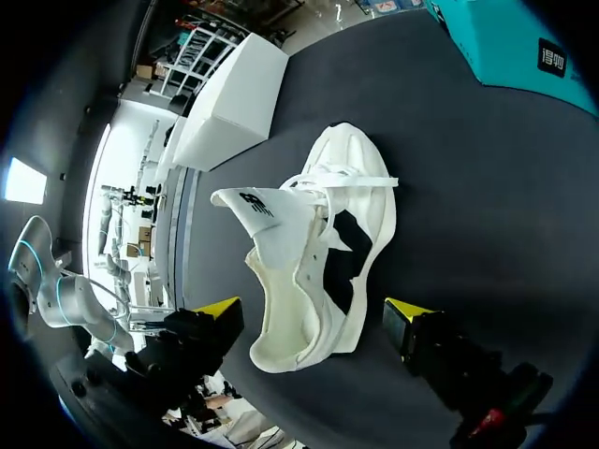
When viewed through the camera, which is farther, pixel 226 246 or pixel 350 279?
pixel 226 246

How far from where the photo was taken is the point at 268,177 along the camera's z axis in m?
0.36

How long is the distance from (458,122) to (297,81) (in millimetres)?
354

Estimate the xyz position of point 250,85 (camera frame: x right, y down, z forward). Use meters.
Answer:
(-0.134, -0.306, 0.318)

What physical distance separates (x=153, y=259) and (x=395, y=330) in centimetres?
464.5

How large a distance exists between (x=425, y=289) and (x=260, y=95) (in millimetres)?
457

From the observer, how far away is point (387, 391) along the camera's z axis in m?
0.18

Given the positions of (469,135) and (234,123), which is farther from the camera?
(234,123)

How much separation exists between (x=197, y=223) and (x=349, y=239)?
24.88 inches

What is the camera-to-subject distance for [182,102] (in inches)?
110.78

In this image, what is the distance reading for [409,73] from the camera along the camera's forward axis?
195mm

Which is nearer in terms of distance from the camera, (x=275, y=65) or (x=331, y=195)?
(x=331, y=195)

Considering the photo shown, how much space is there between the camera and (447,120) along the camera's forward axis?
0.17 meters

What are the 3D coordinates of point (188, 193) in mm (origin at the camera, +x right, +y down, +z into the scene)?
(-633, -188, 839)

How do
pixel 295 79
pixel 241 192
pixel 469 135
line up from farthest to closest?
pixel 295 79
pixel 469 135
pixel 241 192

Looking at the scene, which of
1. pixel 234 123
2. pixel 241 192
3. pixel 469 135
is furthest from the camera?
pixel 234 123

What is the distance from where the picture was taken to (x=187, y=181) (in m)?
0.90

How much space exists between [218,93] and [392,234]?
1.246 feet

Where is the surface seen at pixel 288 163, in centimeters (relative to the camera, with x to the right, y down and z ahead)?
(-4.4, -11.8, 33.1)

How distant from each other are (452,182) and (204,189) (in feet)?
2.31

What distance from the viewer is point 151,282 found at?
290.8 cm

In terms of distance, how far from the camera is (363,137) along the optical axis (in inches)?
7.60

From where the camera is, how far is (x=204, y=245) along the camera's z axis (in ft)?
1.83
